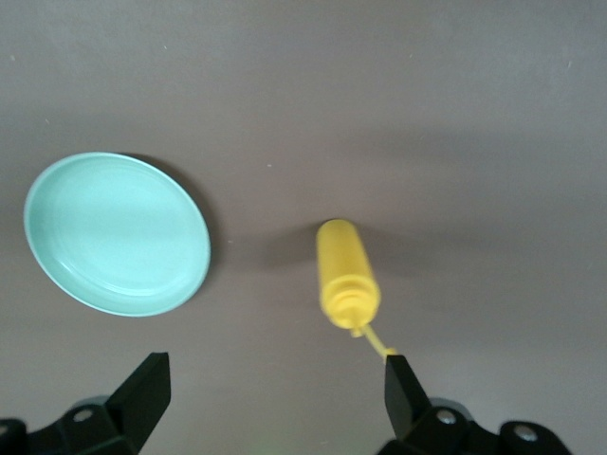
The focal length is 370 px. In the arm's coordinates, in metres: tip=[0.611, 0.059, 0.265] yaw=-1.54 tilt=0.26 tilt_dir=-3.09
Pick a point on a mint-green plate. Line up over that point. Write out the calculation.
Mint-green plate: at (117, 232)
Going straight down, the gripper lands at: (292, 196)
Gap right in the picture ~ -0.203 m
Gap up in the picture ~ -0.041 m
Picture right, in the arm's axes = (cos(yaw), sin(yaw)) = (cos(-1.54), sin(-1.54)) = (0.031, -1.000)
Picture up, in the arm's axes = (-sin(yaw), cos(yaw)) = (1.000, 0.031)
Move = gap right * picture right + gap up * picture up = -0.203 * (0.031, -1.000) + (-0.041) * (1.000, 0.031) = (-0.047, 0.202) m
Target = tip + move = (0.611, 0.059) + (-0.047, 0.202) = (0.564, 0.261) m
Length of the move = sqrt((-0.047)**2 + 0.202**2) = 0.207 m
Lined up before the move (within 0.02 m)? 0.207 >= 0.02, so no
